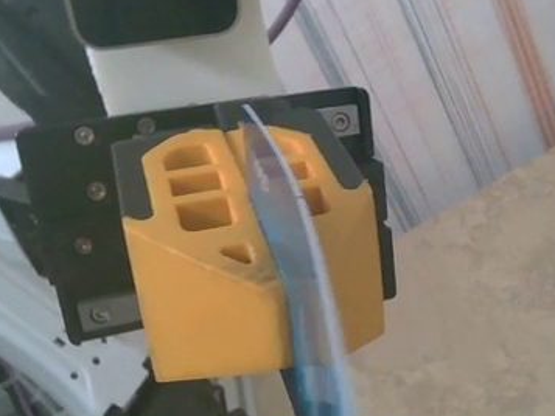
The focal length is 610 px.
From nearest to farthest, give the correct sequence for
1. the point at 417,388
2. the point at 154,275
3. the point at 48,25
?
the point at 154,275, the point at 48,25, the point at 417,388

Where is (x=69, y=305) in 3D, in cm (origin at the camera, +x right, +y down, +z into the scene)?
(-6.0, 2.8, 18.0)

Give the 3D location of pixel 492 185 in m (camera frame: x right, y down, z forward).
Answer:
(0.265, -0.027, 0.741)

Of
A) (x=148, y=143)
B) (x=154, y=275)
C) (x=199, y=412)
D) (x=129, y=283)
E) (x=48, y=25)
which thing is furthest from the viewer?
(x=199, y=412)

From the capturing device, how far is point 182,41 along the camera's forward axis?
0.552ft

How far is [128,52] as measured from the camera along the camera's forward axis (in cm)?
16.7

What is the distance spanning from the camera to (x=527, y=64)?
760mm

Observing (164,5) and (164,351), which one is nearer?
(164,351)

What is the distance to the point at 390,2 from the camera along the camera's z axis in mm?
712

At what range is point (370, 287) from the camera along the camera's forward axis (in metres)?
0.124

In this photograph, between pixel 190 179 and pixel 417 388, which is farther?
pixel 417 388

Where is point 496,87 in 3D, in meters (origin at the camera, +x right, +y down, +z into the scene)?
(0.279, -0.153, 0.766)

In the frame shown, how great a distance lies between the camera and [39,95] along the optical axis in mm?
242

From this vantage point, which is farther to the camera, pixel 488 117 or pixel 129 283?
pixel 488 117

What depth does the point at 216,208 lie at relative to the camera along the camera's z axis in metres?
0.126

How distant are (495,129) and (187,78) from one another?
687mm

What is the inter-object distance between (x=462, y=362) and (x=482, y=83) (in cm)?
38.8

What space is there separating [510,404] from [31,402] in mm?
614

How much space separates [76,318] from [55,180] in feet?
0.141

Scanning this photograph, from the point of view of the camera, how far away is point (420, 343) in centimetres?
57.5

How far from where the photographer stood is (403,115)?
30.10 inches

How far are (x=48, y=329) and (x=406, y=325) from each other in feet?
1.102

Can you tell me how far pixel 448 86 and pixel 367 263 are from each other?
68.4 cm
